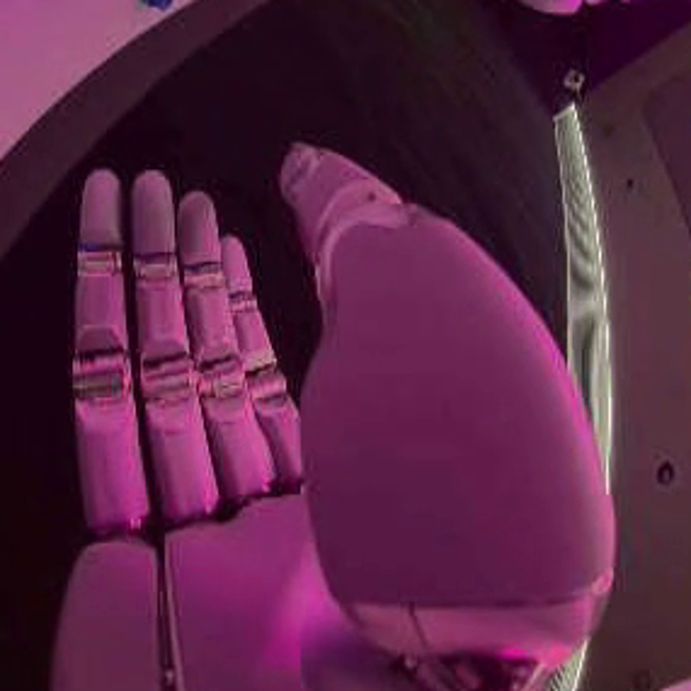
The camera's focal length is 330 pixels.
Relative to the camera, the point at column 503, row 71 sits at a depth of 1.69 metres.
The nearer to the camera, of the point at column 110, row 124 and the point at column 515, row 192, is the point at column 110, row 124.
In terms of distance to the camera, between the point at column 146, row 81 and the point at column 452, row 73 the larger belongs to the point at column 452, row 73.
From the viewpoint of this photo, the point at column 500, row 127 is 1.41 metres away.
